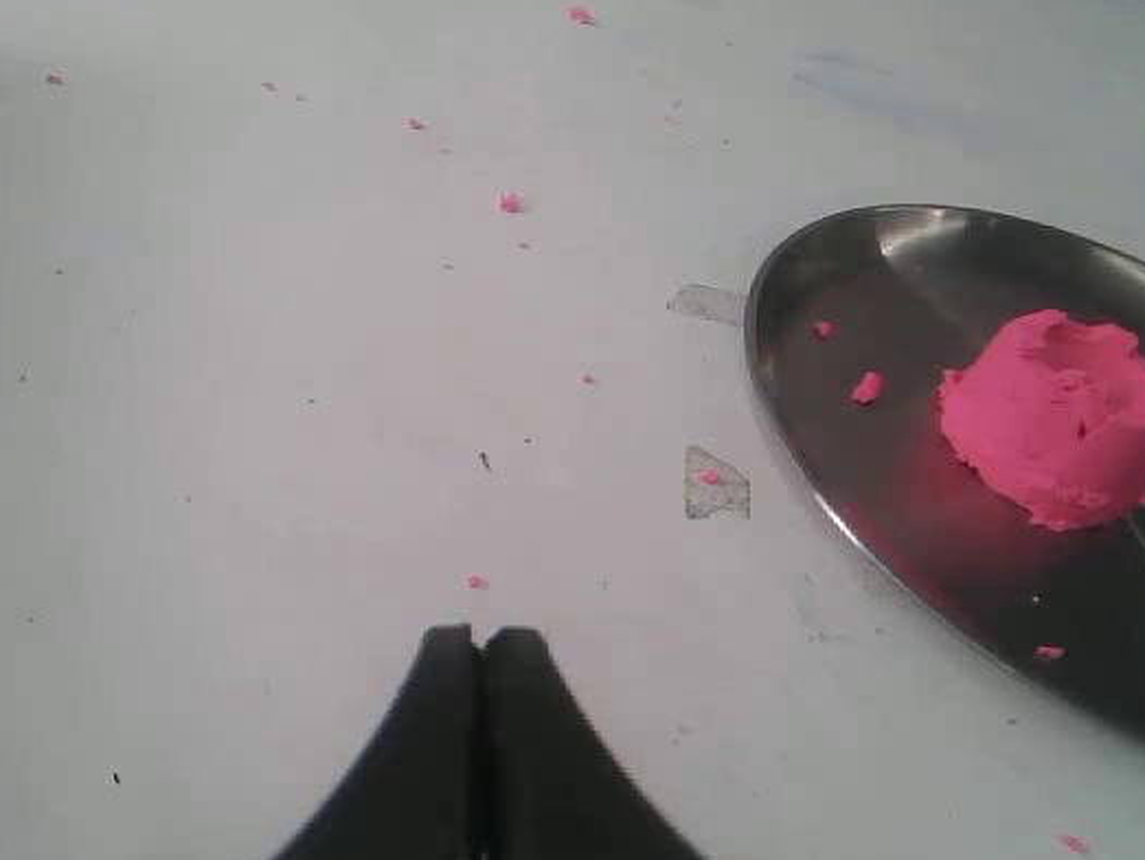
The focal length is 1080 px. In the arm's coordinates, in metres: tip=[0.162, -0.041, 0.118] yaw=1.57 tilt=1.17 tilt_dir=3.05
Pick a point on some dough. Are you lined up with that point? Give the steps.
Dough: at (1058, 417)
Where the gripper would land if lowered straight down: below the picture
Gap right in the picture ≈ 0.200 m
Gap up in the picture ≈ 0.174 m
Picture right, in the arm's axes = (cos(yaw), sin(yaw)) = (cos(1.57), sin(1.57)) = (0.001, 1.000)
Picture up, in the arm's axes = (-sin(yaw), cos(yaw)) = (-1.000, 0.001)
Move = gap right × picture right + gap up × picture up = 0.200 × (0.001, 1.000) + 0.174 × (-1.000, 0.001) = (-0.174, 0.200) m
Target = tip + move = (0.162, -0.041) + (-0.174, 0.200) = (-0.012, 0.159) m
Length of the move = √((-0.174)² + 0.200²) = 0.265 m
Lined up (within 0.02 m)? 0.265 ≥ 0.02, so no
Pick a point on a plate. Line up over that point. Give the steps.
Plate: at (825, 270)
Where the gripper would land if lowered straight down: below the picture
Gap right in the picture ≈ 0.164 m
Gap up in the picture ≈ 0.277 m
Picture right, in the arm's axes = (cos(yaw), sin(yaw)) = (cos(1.57), sin(1.57)) = (0.001, 1.000)
Picture up, in the arm's axes = (-sin(yaw), cos(yaw)) = (-1.000, 0.001)
Move = gap right × picture right + gap up × picture up = 0.164 × (0.001, 1.000) + 0.277 × (-1.000, 0.001) = (-0.277, 0.164) m
Target = tip + move = (0.162, -0.041) + (-0.277, 0.164) = (-0.115, 0.123) m
Length of the move = √((-0.277)² + 0.164²) = 0.322 m
Lined up before moving (within 0.02 m)? 0.322 ≥ 0.02, so no
